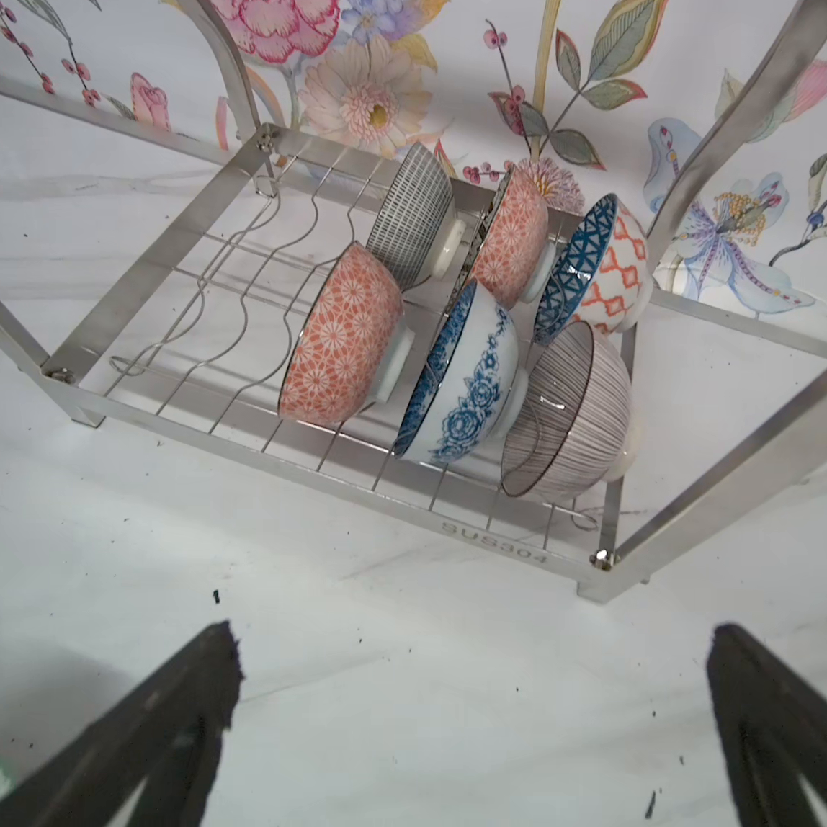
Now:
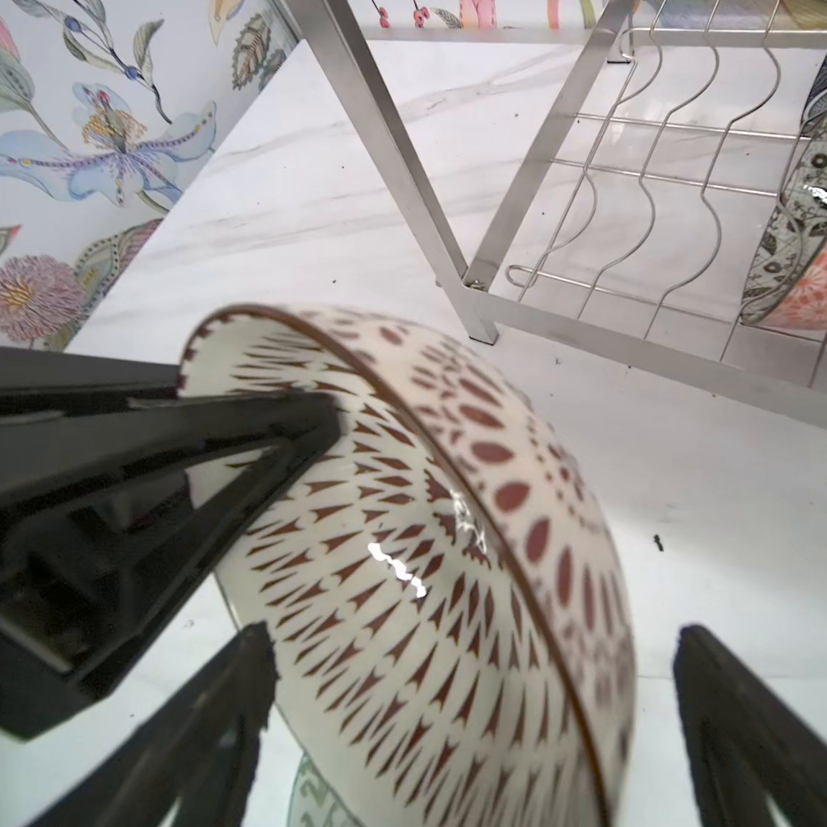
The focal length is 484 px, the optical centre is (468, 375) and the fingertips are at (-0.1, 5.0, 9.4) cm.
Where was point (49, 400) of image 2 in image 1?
out of view
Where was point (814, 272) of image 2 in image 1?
[289, 387]
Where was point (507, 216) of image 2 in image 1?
[111, 310]
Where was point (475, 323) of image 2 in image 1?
[74, 406]
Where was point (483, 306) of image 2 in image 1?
[58, 394]
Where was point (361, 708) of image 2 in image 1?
out of view
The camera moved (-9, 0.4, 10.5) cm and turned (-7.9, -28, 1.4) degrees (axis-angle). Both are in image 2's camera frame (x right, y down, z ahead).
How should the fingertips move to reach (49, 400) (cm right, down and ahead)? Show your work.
Match in image 1: out of view, so can't triangulate
Depth by eye ≈ 10.1 cm
Right of the camera = (x − centre x) × depth ÷ focal length = (49 − 468) × 10.1 ÷ 484 = -8.7 cm
Down from the camera = (y − centre y) × depth ÷ focal length = (400 − 375) × 10.1 ÷ 484 = 0.5 cm
Offset = (right, down, depth) − fingertips = (-8.7, 0.5, 10.1) − (-0.1, 5.0, 9.4) = (-8.6, -4.5, 0.7) cm
Would closing now pinch that exact spot? no
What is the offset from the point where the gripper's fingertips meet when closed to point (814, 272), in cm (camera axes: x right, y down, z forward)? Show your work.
Match in image 1: (289, 387)
Lens distortion: small
Corrected for the turn = (289, 387) rotated by (7.9, 28, -1.4) degrees = (533, 321)
Disparity in x = 533 − 814 = -281 px
Pixels from centre = 533 − 468 = 65 px
Depth = (focal length × move right − pixels from centre × move ahead) ÷ disparity = (484 × (-9) − 65 × 10.5) ÷ (-281) = (-4356 − 682.5) ÷ (-281) = -5038.5 ÷ (-281) = 17.9 cm
Right of the camera ≈ 12.8 cm
Down from the camera ≈ -3.6 cm
Offset = (right, down, depth) − fingertips = (12.8, -3.6, 17.9) − (-0.1, 5.0, 9.4) = (12.9, -8.6, 8.5) cm
Would closing now pinch that exact spot? no
